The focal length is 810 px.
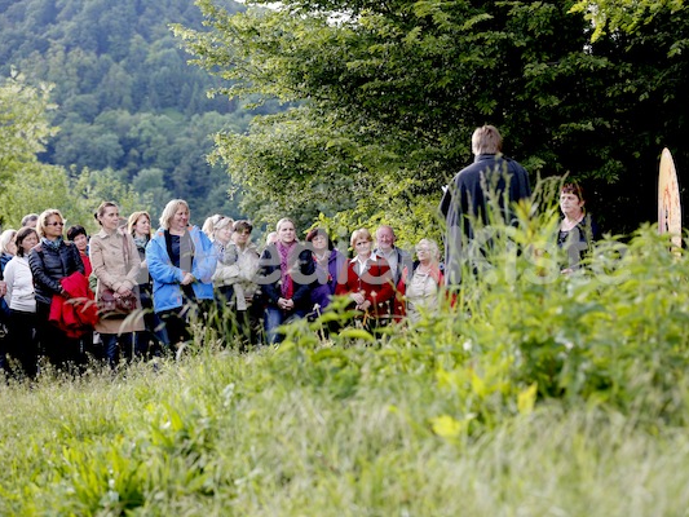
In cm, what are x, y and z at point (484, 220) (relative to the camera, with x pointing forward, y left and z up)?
(651, -112, 31)

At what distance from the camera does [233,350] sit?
5543mm

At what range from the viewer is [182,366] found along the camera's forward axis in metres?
6.58

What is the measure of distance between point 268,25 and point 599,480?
14568 mm

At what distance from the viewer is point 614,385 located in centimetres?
312

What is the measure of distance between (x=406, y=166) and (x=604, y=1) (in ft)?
15.8

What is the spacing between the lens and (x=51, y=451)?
19.1 feet

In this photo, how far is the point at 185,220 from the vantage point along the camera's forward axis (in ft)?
30.1

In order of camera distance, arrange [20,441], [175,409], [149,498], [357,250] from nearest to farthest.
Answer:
[149,498]
[175,409]
[20,441]
[357,250]

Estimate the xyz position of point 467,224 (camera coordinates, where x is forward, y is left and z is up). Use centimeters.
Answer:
(641, -97, 27)

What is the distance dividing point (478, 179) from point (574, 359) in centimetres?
306

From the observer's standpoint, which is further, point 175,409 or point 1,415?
point 1,415

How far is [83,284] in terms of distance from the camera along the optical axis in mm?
9893

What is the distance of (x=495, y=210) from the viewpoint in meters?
4.10

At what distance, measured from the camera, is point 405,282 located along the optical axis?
9.11 m

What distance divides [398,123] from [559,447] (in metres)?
13.0

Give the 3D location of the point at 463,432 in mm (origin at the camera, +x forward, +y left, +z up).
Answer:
(3107, -455, -665)

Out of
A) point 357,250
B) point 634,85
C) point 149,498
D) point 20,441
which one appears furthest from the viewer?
point 634,85

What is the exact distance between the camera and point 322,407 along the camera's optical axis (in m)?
3.85

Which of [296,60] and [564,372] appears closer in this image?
[564,372]

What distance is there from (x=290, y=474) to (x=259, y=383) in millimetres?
885

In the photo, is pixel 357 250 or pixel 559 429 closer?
pixel 559 429

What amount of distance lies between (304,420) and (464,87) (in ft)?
38.0
